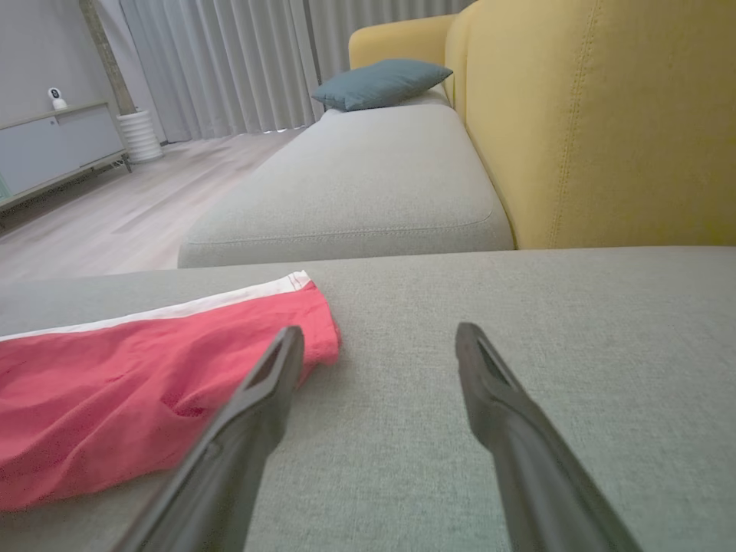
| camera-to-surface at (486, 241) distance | 56.8 centimetres |
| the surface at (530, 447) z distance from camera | 6.8 centimetres |
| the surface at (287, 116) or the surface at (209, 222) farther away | The surface at (287, 116) |
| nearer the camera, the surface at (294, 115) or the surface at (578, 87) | The surface at (578, 87) |
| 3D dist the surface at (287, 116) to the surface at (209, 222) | 337.5 centimetres |
